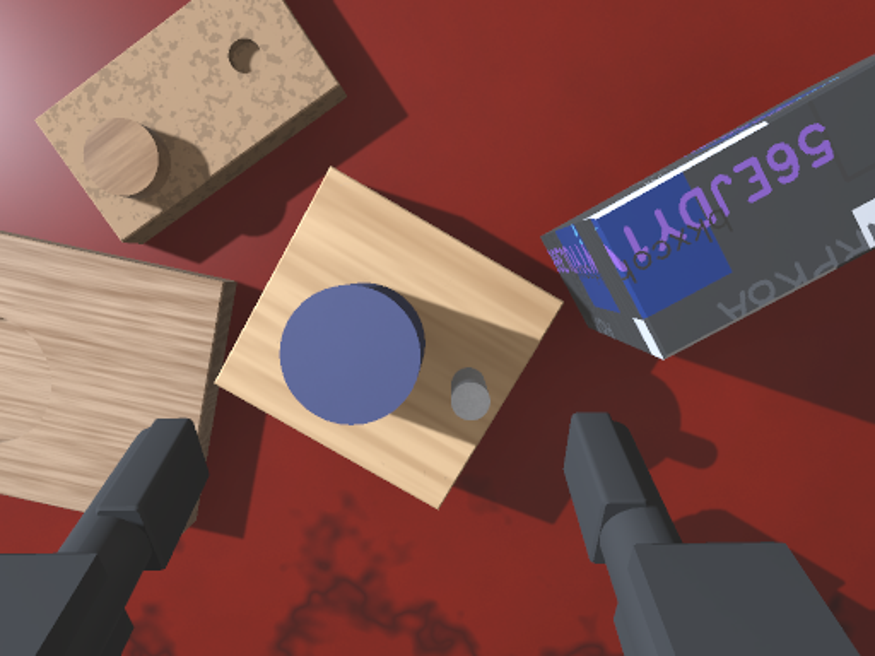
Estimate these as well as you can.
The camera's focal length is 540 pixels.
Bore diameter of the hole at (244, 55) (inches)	0.4
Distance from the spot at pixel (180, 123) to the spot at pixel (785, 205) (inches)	6.4
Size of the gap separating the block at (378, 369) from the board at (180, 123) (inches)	0.8
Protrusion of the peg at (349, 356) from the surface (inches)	0.9
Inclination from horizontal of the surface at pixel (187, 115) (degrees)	0
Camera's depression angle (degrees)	84
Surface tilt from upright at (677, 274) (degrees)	90
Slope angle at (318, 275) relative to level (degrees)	0
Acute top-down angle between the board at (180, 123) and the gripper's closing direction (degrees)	33
